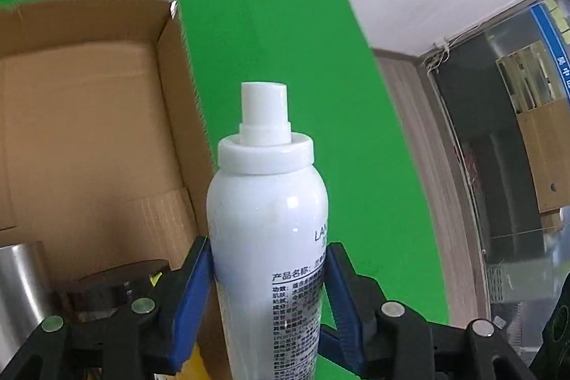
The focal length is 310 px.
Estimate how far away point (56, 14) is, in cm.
20.7
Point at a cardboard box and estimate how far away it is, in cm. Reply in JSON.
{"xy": [49, 121], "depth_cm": 23.0}
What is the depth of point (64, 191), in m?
0.23
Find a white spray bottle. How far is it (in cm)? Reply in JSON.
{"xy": [267, 199], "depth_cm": 9.0}
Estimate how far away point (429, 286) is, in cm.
45.5
